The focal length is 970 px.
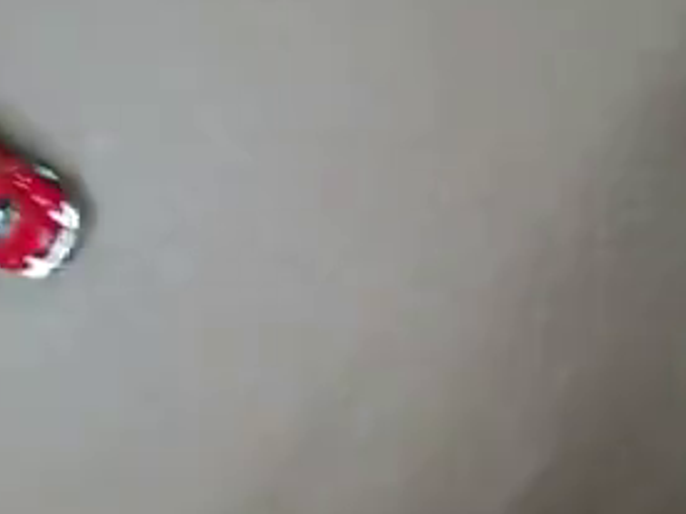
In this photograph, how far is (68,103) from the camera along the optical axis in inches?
16.85

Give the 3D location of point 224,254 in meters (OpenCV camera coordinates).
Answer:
(-0.052, 0.000, 0.429)

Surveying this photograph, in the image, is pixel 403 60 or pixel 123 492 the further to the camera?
pixel 123 492

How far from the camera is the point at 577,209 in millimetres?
409

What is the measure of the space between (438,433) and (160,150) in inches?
6.90

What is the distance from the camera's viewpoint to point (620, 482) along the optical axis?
424 millimetres

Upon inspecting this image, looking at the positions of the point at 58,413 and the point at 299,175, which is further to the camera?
the point at 58,413

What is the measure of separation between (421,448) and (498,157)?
134mm

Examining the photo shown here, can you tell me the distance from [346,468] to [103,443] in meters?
0.115

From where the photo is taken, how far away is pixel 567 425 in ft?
1.387

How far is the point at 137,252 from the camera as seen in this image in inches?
17.09

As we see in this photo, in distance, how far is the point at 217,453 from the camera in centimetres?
44.3

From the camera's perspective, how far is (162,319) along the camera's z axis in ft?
1.435

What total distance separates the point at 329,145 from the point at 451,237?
0.214 feet

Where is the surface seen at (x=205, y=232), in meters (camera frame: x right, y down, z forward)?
(-0.061, -0.010, 0.429)

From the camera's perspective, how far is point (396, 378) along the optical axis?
0.429 m

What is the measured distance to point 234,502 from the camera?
0.446 meters

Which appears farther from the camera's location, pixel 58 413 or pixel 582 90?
pixel 58 413

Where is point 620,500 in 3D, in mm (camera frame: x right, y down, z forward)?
(125, 110, 425)

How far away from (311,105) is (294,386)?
12.4 cm

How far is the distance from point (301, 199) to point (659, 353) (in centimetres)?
16.9
